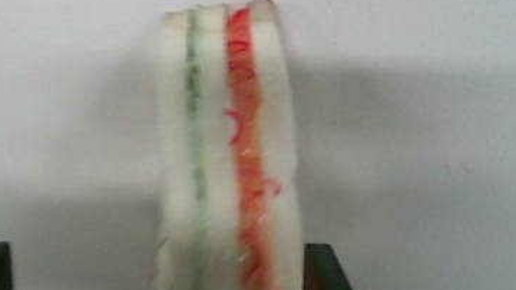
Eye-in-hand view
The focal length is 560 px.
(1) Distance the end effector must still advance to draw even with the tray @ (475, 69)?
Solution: 0.094 m
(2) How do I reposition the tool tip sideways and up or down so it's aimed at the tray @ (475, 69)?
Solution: right: 0.135 m, up: 0.041 m
